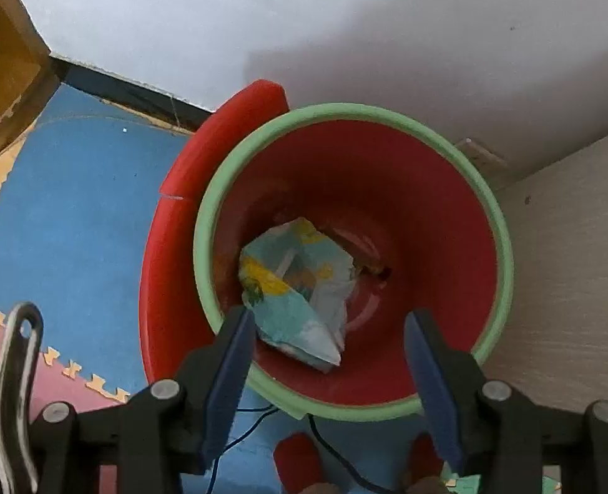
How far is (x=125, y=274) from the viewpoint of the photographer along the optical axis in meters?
0.698

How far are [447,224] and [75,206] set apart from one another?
27.66 inches

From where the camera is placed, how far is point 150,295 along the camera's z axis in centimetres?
25.0

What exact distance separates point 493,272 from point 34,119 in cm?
92.4

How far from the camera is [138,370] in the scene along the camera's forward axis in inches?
26.69

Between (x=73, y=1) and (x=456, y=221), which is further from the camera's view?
(x=73, y=1)

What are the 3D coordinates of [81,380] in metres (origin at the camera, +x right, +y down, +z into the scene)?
(-0.453, 0.278, 0.651)

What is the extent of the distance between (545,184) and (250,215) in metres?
0.349

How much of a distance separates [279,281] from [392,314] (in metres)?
0.172

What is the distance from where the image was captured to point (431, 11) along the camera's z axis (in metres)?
0.292

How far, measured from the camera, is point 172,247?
0.845 feet

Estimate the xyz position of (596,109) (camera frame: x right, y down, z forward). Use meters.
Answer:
(0.314, -0.143, 0.304)

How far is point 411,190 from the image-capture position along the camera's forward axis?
0.372 meters

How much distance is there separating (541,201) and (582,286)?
0.142m

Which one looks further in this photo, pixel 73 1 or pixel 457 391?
pixel 73 1

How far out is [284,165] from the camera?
344mm

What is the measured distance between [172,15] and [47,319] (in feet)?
2.042

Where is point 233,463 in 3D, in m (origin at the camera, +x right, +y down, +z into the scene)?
(-0.148, 0.440, 0.682)

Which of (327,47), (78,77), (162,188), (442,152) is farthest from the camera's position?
(78,77)

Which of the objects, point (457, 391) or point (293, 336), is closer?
point (457, 391)

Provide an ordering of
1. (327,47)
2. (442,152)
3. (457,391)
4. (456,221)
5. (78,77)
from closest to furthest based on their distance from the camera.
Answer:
(457,391)
(442,152)
(456,221)
(327,47)
(78,77)

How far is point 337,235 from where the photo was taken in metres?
0.493

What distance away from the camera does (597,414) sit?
0.060 m
